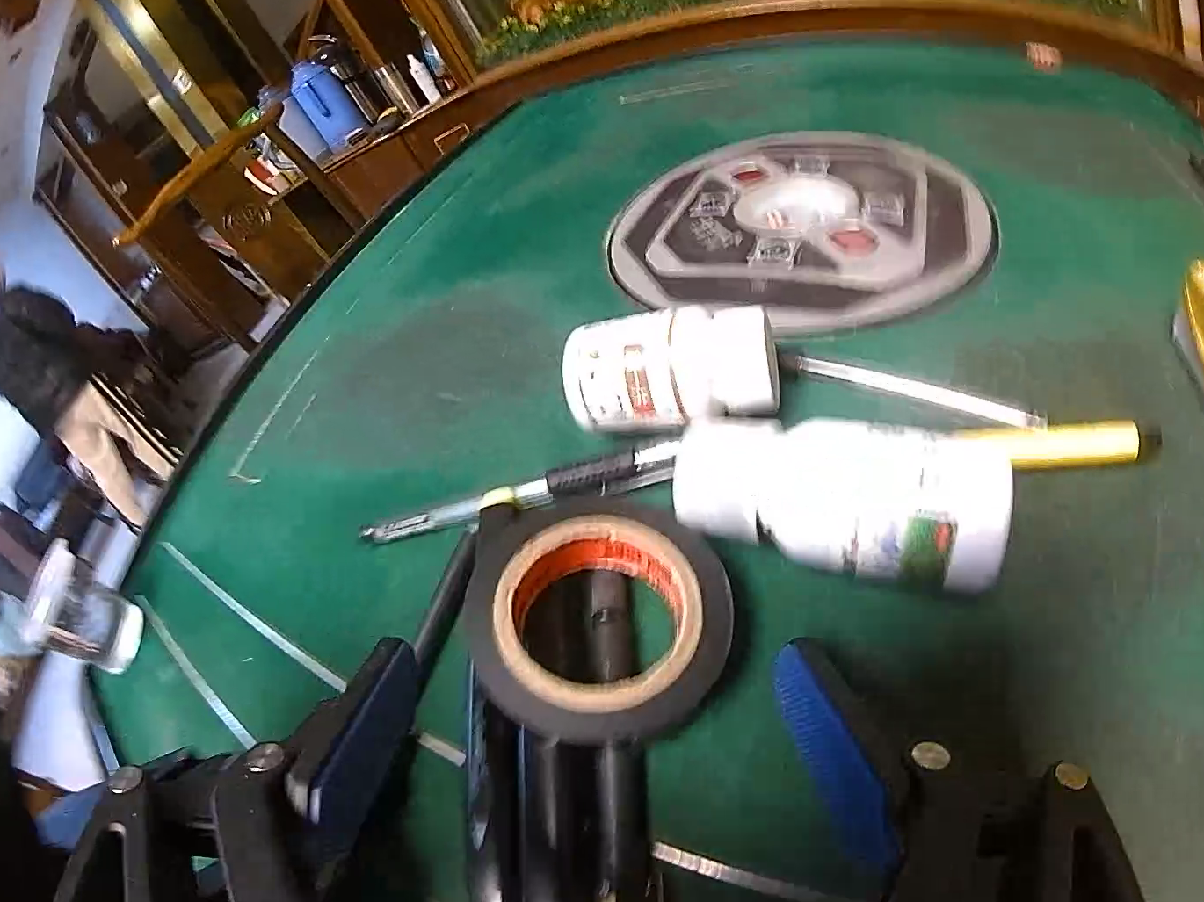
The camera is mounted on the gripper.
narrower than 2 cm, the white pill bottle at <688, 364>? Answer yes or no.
No.
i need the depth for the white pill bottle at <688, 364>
The distance between the lens and the white pill bottle at <688, 364> is 14.9 cm.
